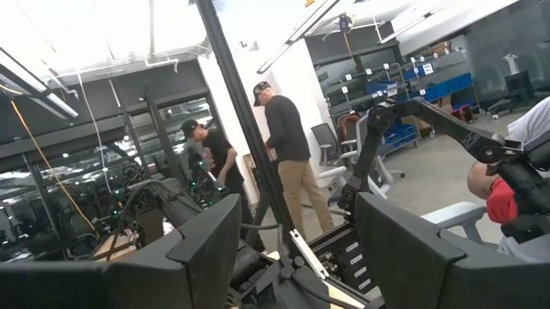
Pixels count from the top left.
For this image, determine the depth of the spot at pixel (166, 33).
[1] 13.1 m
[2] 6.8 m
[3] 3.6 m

[3] 3.6 m

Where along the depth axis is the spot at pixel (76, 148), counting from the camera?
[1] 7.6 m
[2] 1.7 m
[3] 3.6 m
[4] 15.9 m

[3] 3.6 m

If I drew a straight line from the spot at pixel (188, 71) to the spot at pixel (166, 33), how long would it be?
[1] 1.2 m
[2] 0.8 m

[2] 0.8 m

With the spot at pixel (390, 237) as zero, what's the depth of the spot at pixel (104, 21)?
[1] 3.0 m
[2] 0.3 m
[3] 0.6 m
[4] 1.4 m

[1] 3.0 m

